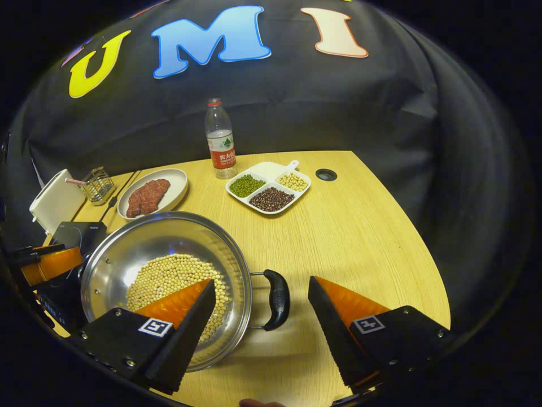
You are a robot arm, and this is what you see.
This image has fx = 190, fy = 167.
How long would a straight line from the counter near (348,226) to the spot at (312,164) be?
0.251 m
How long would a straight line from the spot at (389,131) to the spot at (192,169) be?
0.675 m
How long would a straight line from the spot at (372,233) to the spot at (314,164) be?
0.282 m
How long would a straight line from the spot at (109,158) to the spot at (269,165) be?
0.621 m
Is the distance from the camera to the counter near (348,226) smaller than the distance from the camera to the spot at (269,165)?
Yes.
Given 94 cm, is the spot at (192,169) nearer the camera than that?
Yes.
